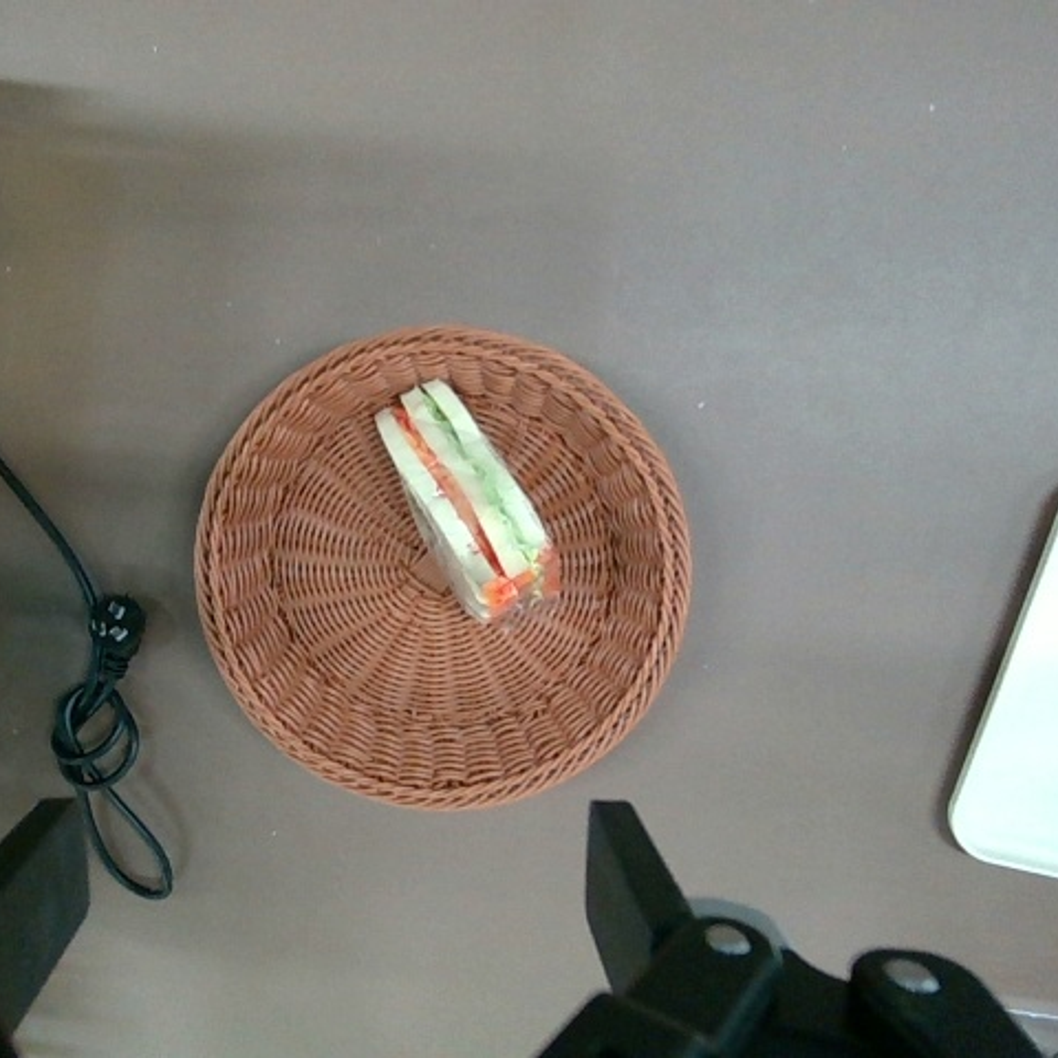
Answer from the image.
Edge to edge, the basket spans 29.8 cm.
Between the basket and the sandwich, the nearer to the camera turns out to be the sandwich.
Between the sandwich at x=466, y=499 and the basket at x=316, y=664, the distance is 18.1 cm.
